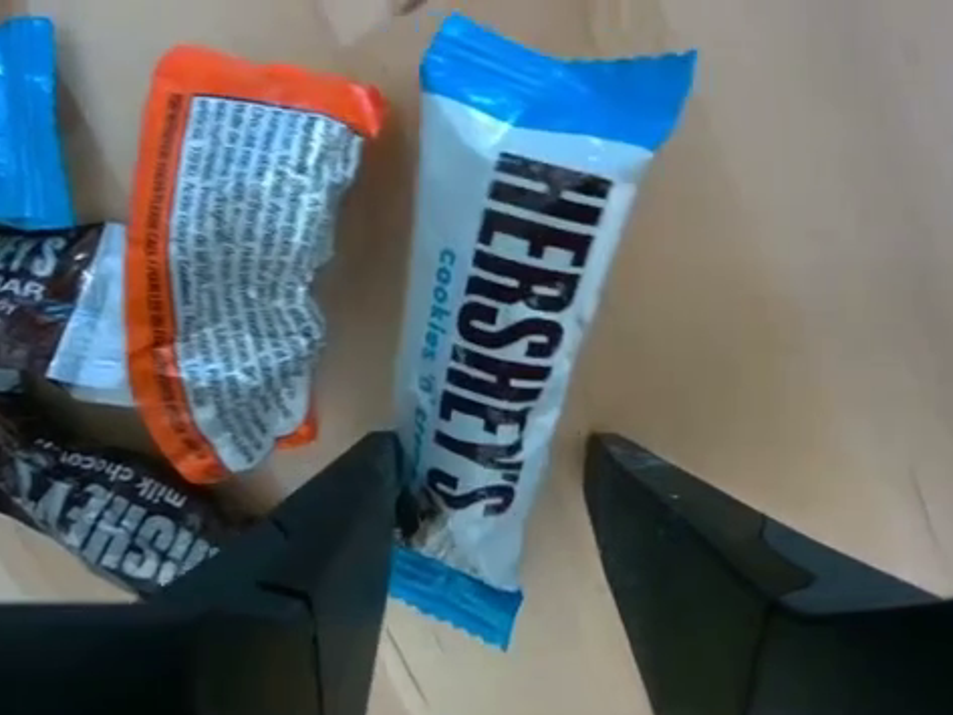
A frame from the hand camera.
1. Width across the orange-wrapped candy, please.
2.5 centimeters
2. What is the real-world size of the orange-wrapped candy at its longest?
6.4 centimeters
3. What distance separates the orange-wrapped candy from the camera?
8.8 centimeters
